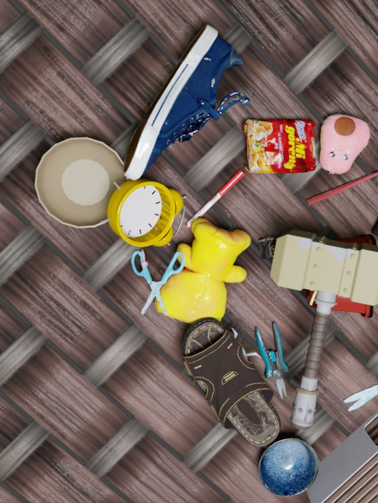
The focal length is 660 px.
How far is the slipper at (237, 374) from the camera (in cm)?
116.5
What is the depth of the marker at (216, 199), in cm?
119.3
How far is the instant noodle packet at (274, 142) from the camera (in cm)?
118.7
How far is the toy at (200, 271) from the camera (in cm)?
117.0
